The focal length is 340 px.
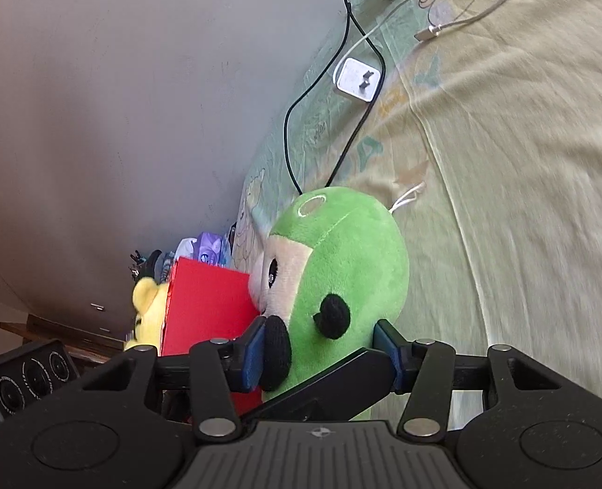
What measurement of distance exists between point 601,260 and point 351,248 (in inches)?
3.99

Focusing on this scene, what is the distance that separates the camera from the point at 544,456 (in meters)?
0.040

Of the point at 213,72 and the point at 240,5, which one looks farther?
the point at 213,72

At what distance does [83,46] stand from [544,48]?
0.729 meters

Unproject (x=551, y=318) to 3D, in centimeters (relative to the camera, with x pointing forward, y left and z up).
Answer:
(11.5, -10.3, -3.1)

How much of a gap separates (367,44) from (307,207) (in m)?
0.323

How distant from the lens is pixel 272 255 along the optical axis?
140 millimetres

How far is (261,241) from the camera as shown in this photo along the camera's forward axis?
532mm

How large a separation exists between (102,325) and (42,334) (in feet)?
2.544

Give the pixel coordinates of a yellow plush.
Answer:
[147,306]

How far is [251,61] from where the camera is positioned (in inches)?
22.47

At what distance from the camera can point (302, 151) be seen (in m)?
0.474

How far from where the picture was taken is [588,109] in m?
0.110

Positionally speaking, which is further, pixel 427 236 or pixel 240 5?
pixel 240 5

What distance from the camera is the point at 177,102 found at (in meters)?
0.649

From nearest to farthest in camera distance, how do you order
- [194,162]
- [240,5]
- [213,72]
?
[240,5], [213,72], [194,162]

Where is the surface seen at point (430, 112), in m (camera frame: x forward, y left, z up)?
(0.226, -0.092, 0.095)

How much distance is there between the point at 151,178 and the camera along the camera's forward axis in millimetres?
855
